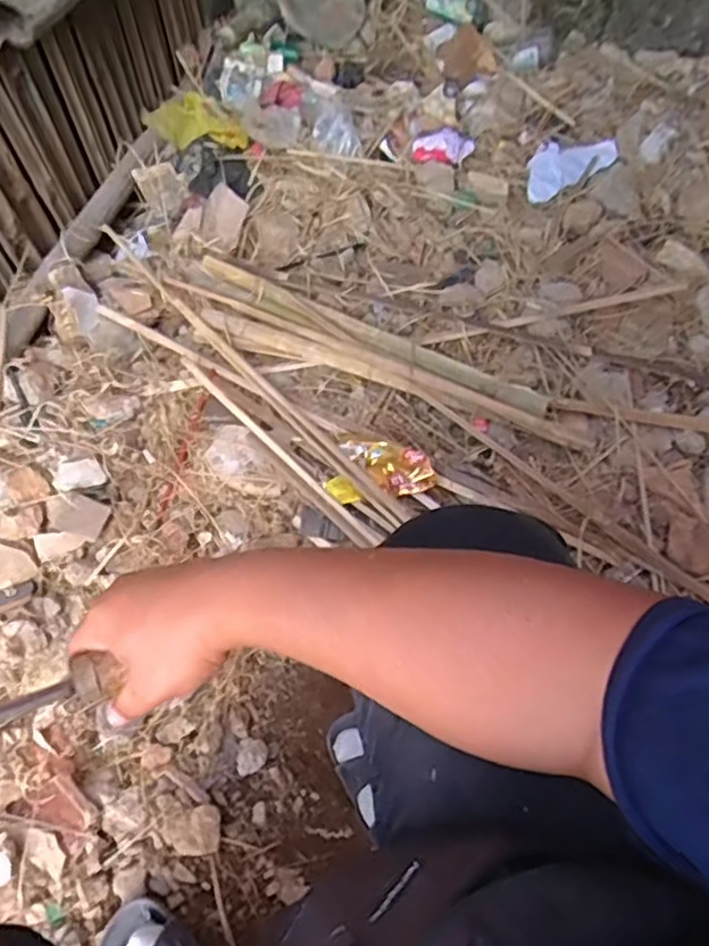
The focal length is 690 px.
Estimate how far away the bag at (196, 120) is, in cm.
123.6
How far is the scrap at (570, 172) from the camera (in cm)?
118.7
